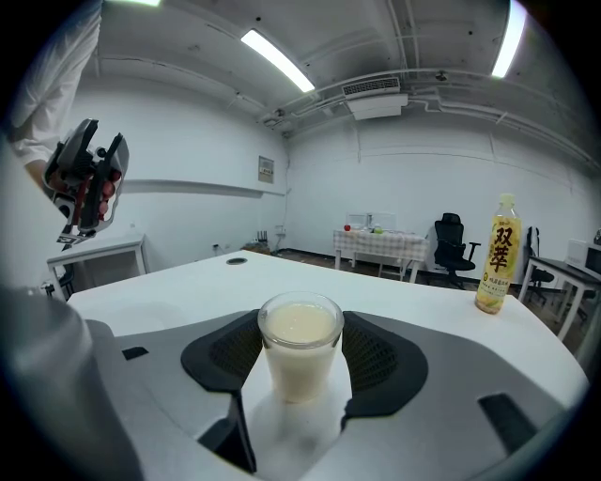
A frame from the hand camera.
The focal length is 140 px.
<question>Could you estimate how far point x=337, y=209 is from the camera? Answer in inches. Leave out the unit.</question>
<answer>111.1</answer>
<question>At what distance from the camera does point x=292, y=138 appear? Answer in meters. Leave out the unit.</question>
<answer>3.118</answer>
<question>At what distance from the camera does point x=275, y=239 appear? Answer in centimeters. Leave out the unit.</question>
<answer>342.5</answer>
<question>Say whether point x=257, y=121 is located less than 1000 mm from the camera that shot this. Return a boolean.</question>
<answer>False</answer>
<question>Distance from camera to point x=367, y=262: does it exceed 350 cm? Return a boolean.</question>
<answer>False</answer>
